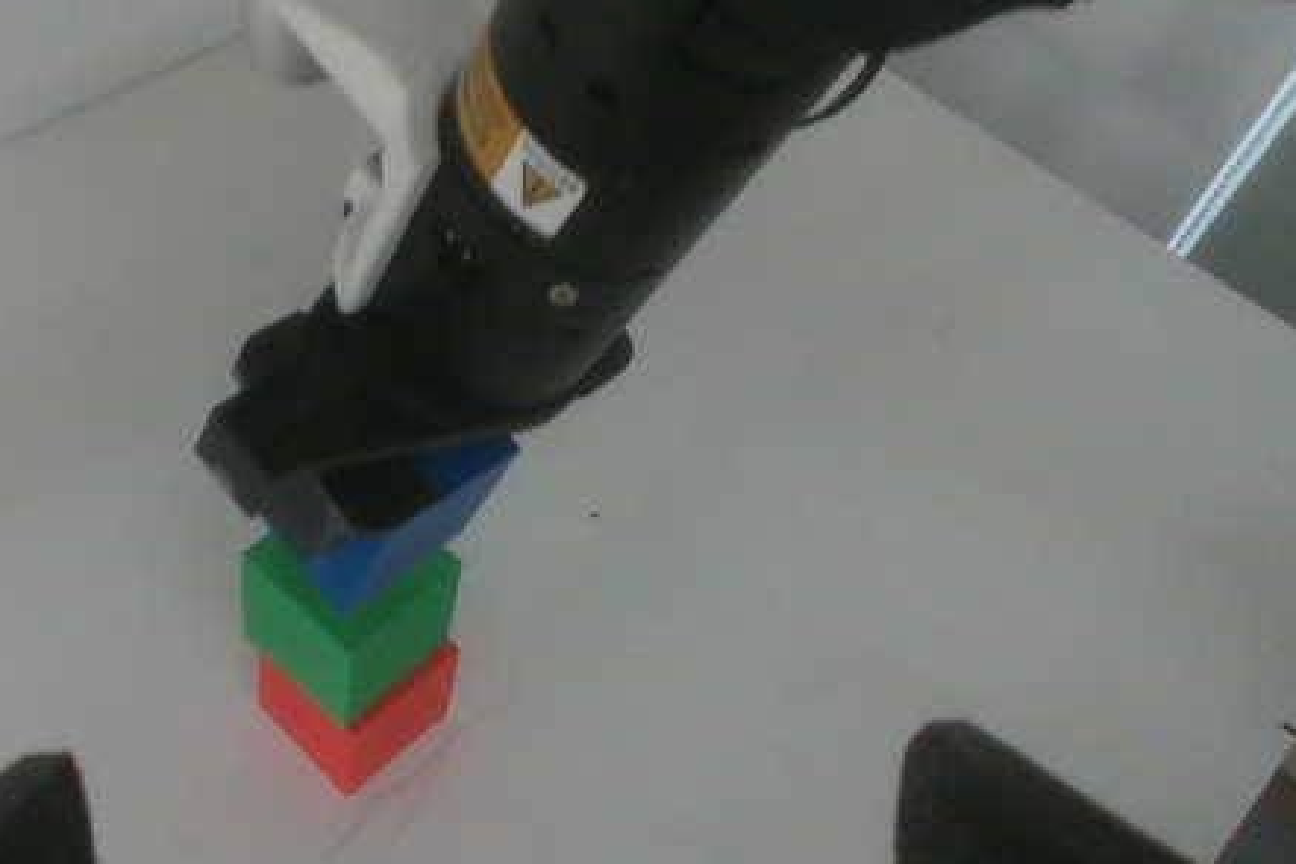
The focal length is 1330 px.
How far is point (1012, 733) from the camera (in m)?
0.529
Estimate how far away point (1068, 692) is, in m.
0.542
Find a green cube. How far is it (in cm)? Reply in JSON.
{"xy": [348, 653], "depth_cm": 40.3}
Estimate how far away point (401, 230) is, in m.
0.282
